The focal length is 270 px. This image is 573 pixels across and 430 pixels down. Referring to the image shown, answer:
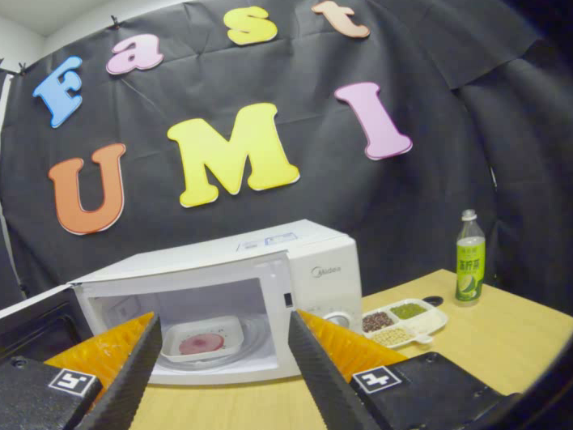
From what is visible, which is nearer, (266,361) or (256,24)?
(266,361)

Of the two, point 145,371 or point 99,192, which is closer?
point 145,371

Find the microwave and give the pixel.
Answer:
[252,298]

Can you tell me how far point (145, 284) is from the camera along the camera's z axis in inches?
12.82

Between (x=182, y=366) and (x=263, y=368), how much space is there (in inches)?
5.81

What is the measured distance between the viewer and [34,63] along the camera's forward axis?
557mm

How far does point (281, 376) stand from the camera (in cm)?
34.2

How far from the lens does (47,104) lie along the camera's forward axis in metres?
0.603

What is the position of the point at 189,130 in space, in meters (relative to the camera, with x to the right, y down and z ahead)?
(-0.290, -0.303, 0.732)

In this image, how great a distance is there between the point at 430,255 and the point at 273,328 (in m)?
0.669

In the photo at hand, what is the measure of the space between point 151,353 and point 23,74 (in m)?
1.467

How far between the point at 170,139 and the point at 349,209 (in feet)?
1.974

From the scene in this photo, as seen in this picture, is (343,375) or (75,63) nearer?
(343,375)

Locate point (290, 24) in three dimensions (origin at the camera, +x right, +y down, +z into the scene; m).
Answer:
(0.089, -0.845, 0.773)

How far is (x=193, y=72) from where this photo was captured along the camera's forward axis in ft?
2.395

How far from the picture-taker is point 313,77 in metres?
0.763

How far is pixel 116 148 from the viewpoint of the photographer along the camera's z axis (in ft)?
2.257

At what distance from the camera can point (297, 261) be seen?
0.993 ft
